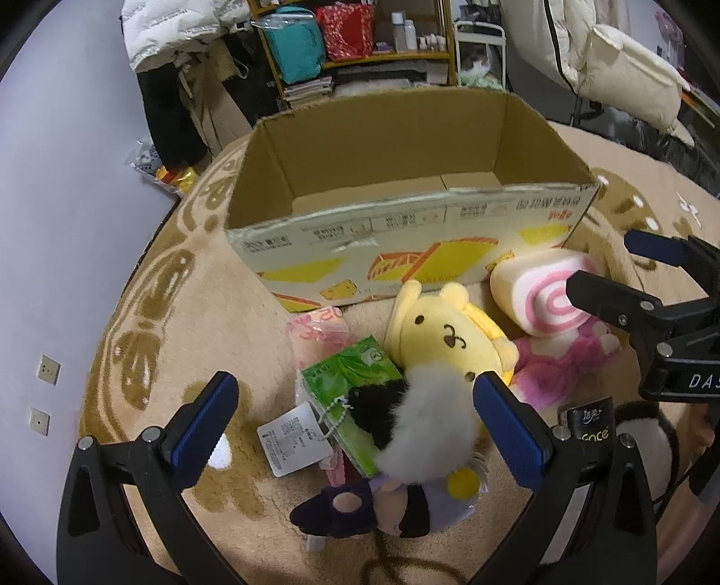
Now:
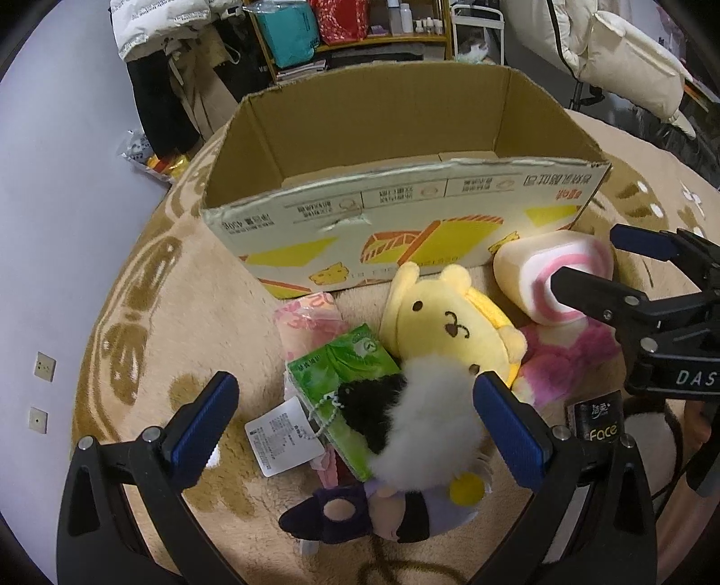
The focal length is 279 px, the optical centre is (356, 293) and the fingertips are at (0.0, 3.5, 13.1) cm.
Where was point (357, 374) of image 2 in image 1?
[364, 380]
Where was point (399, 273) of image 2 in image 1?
[403, 290]
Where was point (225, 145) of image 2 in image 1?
[244, 168]
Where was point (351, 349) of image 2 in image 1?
[359, 358]
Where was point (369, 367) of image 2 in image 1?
[375, 374]
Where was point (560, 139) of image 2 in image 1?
[554, 161]
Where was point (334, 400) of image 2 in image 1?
[344, 402]
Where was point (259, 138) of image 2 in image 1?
[273, 161]
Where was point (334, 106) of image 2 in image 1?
[343, 131]
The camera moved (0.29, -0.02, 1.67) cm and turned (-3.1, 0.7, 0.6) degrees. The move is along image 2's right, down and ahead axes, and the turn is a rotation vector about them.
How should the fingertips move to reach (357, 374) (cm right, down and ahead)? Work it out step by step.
In image 1: (364, 380)
Lens distortion: too large to triangulate
Depth ~ 14.0 cm
Right of the camera = (x - centre x) * depth / focal length = (357 - 356) * 14.0 / 279 = 0.1 cm
Down from the camera = (y - centre y) * depth / focal length = (374 - 293) * 14.0 / 279 = 4.1 cm
Offset = (right, down, depth) - fingertips = (0.1, 4.1, 14.0) - (0.0, 3.5, 13.1) = (0.1, 0.6, 0.9) cm
Between the fingers? maybe
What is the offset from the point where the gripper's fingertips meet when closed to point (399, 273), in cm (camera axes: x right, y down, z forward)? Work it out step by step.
In image 1: (403, 290)
Lens distortion: small
Corrected for the turn = (403, 290) rotated by (3.1, -0.7, -0.6) degrees = (399, 274)
Shift in y = 274 - 273 = 1 px, too small to triangulate
Depth ~ 17.0 cm
Right of the camera = (x - centre x) * depth / focal length = (399 - 356) * 17.0 / 279 = 2.6 cm
Down from the camera = (y - centre y) * depth / focal length = (273 - 293) * 17.0 / 279 = -1.2 cm
Offset = (right, down, depth) - fingertips = (2.6, -1.2, 17.0) - (0.0, 3.5, 13.1) = (2.6, -4.7, 3.9) cm
Between the fingers? no
